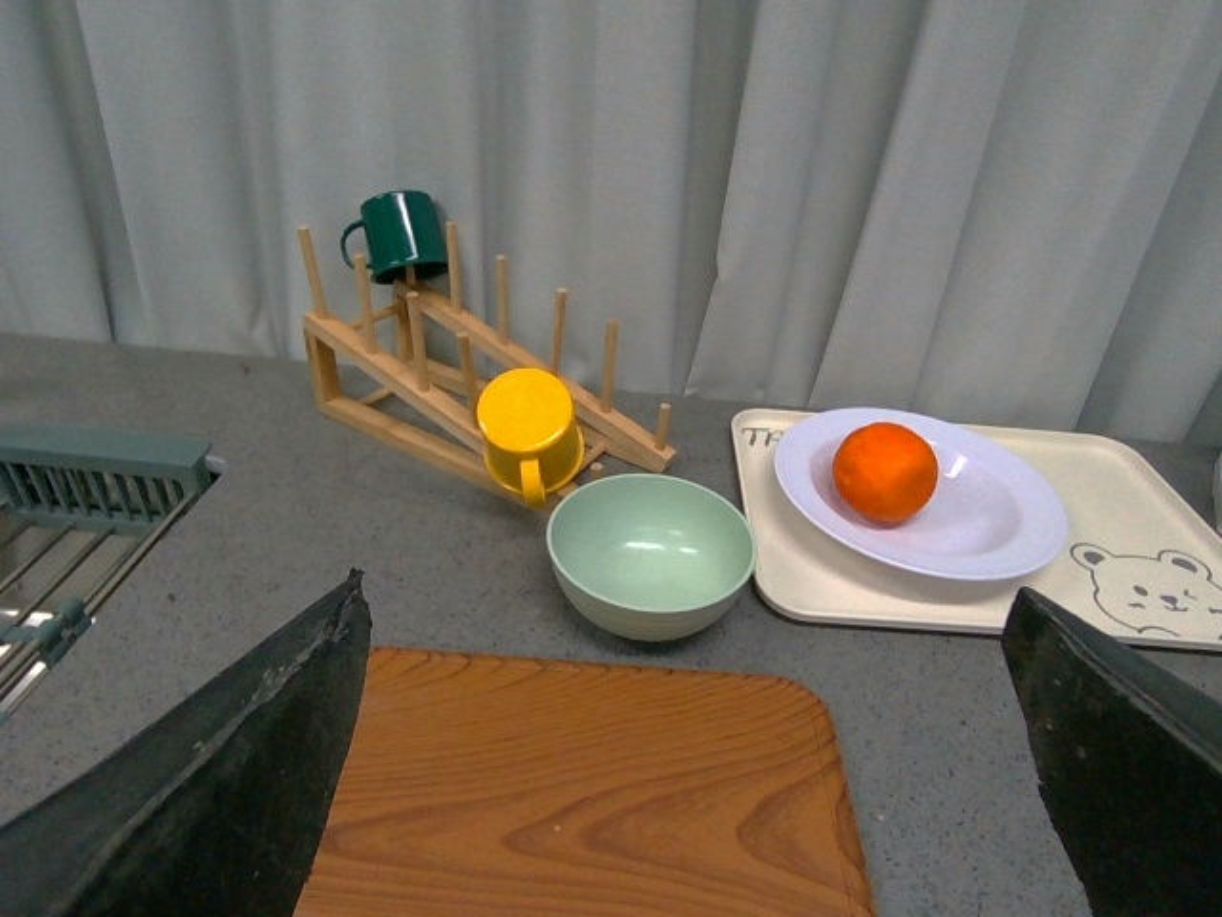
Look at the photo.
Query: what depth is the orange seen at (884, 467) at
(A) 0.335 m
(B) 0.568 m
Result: (B)
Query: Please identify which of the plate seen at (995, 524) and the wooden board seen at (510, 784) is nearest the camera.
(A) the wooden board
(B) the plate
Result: (A)
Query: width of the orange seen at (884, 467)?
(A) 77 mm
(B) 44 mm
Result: (A)
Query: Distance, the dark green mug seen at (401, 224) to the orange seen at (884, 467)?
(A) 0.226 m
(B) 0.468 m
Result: (B)
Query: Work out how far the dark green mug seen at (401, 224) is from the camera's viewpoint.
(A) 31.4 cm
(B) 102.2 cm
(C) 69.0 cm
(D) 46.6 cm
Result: (C)
